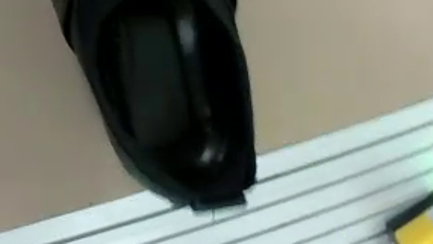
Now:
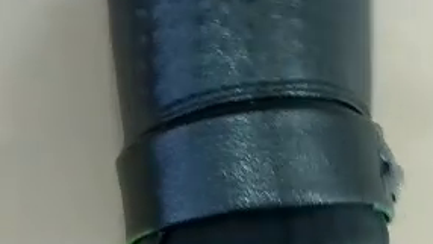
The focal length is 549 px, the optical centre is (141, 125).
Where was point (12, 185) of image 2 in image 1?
[2, 71]
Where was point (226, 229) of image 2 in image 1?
out of view
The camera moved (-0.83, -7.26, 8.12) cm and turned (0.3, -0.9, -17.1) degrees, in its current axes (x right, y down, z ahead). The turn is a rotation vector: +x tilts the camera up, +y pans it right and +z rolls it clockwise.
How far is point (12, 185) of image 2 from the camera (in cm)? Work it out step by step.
Same point in image 1: (2, 71)
Lens distortion: small
Without the rotation = (2, 71) rotated by (-0.3, 0.9, 17.1) degrees = (33, 37)
Parallax in y = 37 − 185 = -148 px
Pixels from centre = 37 − 125 = -88 px
Depth = (focal length × move down − pixels from centre × move ahead) ÷ parallax = (549 × (-7.26) − (-88) × 8.12) ÷ (-148) = (-3985.74 − (-714.56)) ÷ (-148) = -3271.18 ÷ (-148) = 22.1 cm
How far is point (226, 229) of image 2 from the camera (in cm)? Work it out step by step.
Same point in image 1: out of view, so can't triangulate
Estimated depth ≈ 10.8 cm
